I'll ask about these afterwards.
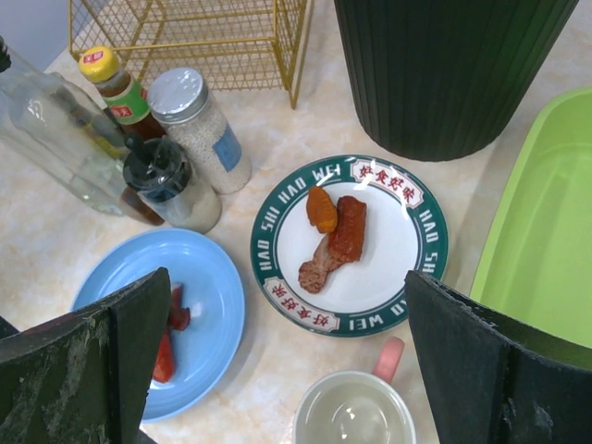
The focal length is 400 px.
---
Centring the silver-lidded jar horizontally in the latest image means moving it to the right.
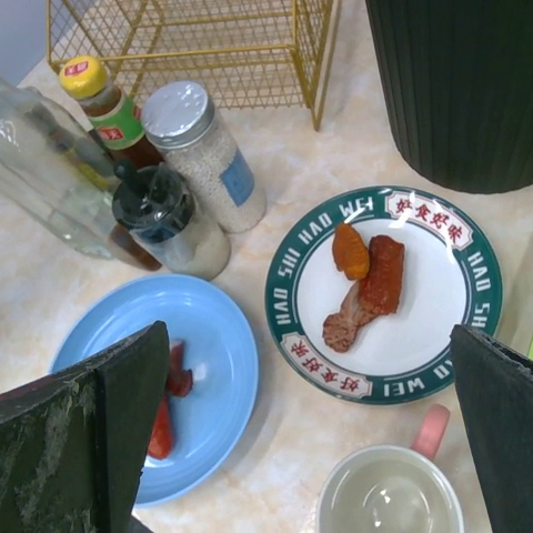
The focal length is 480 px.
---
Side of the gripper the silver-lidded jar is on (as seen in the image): left
